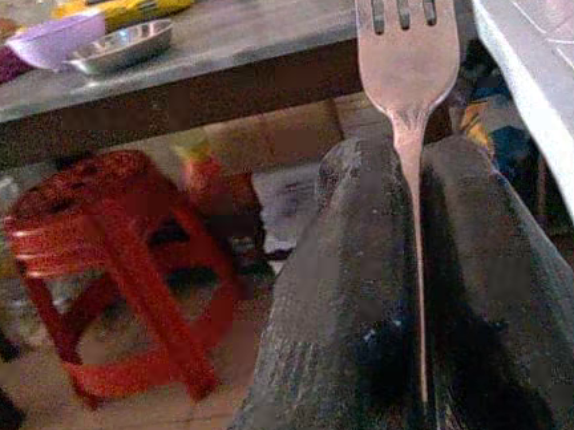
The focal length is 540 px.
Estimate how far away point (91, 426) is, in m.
1.096
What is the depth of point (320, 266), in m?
0.065
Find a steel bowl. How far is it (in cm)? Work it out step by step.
Location: (134, 44)
Endpoints: (72, 65), (170, 32)
Apparent size = sqrt((170 - 72)^2 + (65 - 32)^2) = 103 px
Physical size: about 13.2 cm
Depth = focal length * physical size / apparent size = 540 * 13.2 / 103 = 69.2 cm
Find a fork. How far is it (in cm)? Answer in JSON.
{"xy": [408, 64], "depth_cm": 11.6}
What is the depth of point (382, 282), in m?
0.061
